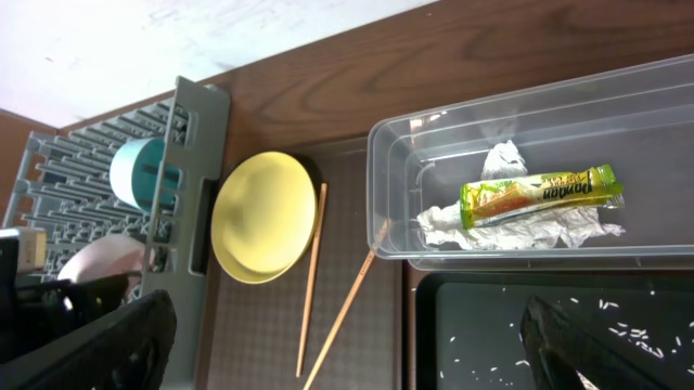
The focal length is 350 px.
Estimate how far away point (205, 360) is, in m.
0.491
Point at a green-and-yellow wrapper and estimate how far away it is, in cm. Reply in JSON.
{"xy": [537, 194], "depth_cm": 32.1}
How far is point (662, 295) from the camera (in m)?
0.283
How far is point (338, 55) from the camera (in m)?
0.519
